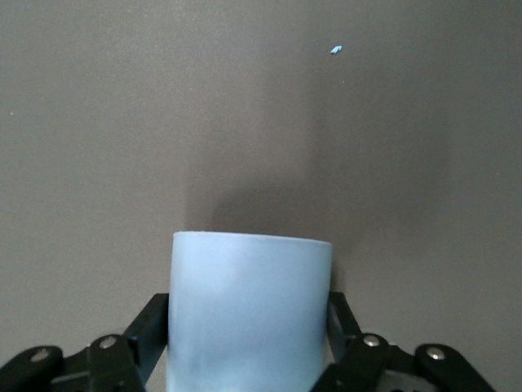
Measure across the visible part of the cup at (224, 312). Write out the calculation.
Actual size ≈ 6.9 cm
Endpoints: (168, 310), (326, 318)
Size in the image = √((326 − 168)² + (318 − 310)²) = 158 px
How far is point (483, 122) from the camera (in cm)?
19.7
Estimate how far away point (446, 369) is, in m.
0.09
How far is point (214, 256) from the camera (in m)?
0.12
